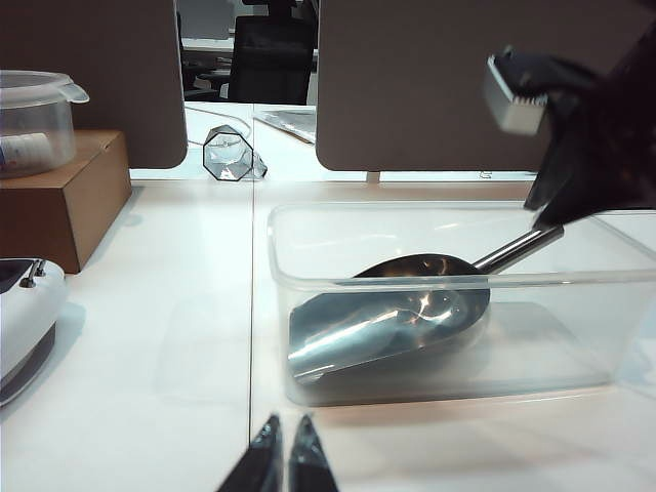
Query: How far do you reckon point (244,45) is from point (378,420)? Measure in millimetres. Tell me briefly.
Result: Going straight from point (244,45) to point (378,420) covers 2227 mm.
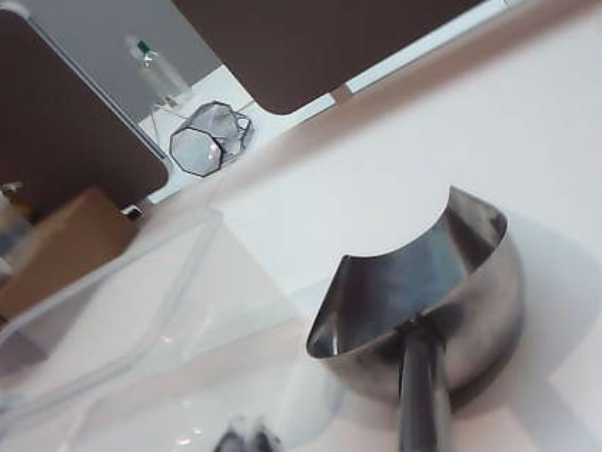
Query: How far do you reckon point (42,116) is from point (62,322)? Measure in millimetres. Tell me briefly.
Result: Going straight from point (42,116) to point (62,322) covers 468 mm.
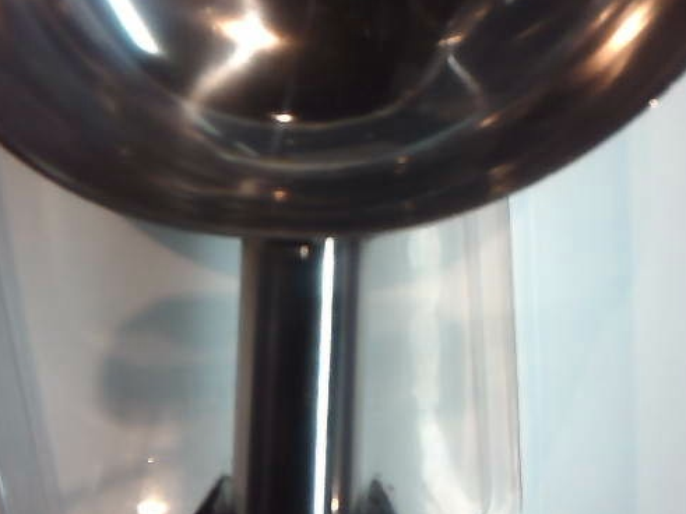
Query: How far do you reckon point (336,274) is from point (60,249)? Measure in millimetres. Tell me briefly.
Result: Going straight from point (336,274) to point (60,249) covers 71 mm.
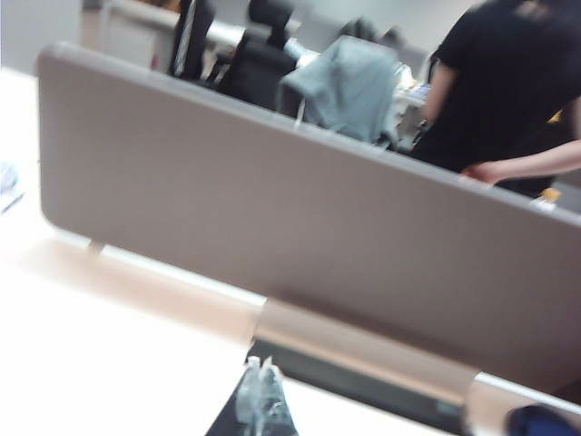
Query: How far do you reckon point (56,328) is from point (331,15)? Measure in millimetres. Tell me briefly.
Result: Going straight from point (56,328) to point (331,15) covers 2711 mm.
